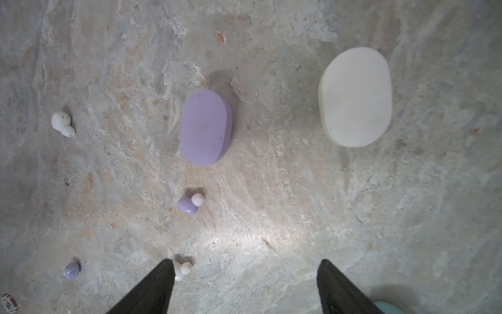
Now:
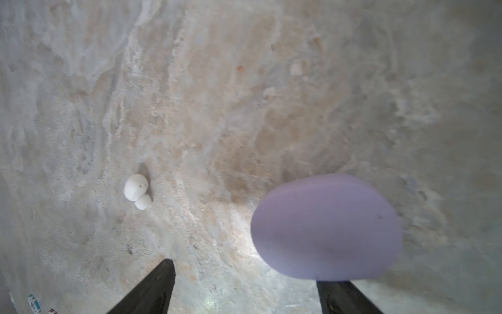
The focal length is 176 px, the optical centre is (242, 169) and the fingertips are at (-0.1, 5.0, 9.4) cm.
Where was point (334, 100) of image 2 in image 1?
[151, 33]
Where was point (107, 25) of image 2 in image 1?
[27, 15]
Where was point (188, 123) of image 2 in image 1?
[88, 67]
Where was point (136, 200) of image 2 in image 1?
[62, 128]
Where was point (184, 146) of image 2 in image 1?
[89, 83]
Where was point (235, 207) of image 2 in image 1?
[124, 112]
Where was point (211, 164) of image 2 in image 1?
[106, 89]
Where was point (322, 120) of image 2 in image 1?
[149, 45]
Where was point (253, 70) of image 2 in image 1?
[114, 26]
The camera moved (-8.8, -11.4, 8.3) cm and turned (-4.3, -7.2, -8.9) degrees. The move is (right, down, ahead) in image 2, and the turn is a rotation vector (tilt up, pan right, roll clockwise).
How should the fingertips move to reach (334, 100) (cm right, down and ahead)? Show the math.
Same point in image 1: (151, 33)
Lens distortion: small
With the camera's turn undone = (151, 33) rotated by (4.3, 7.2, 8.9) degrees = (195, 7)
Shift in x = 195 - 334 = -139 px
Pixels from centre = 195 - 242 = -47 px
Depth = (focal length * move right - pixels from centre * move ahead) / shift = (176 * (-8.8) - (-47) * 8.3) / (-139) = (-1548.8 - (-390.1)) / (-139) = -1158.7 / (-139) = 8.3 cm
Right of the camera ≈ 4.4 cm
Down from the camera ≈ -3.1 cm
Offset = (right, down, depth) - fingertips = (4.4, -3.1, 8.3) - (-0.1, 5.0, 9.4) = (4.5, -8.1, -1.1) cm
Between the fingers? no
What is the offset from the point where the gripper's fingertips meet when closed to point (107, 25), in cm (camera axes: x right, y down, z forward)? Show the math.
Same point in image 1: (27, 15)
Lens distortion: small, but non-square pixels can throw off triangulation
Estimated depth ≈ 13.1 cm
Right of the camera ≈ -10.0 cm
Down from the camera ≈ -10.1 cm
Offset = (right, down, depth) - fingertips = (-10.0, -10.1, 13.1) - (-0.1, 5.0, 9.4) = (-9.9, -15.1, 3.7) cm
Between the fingers? no
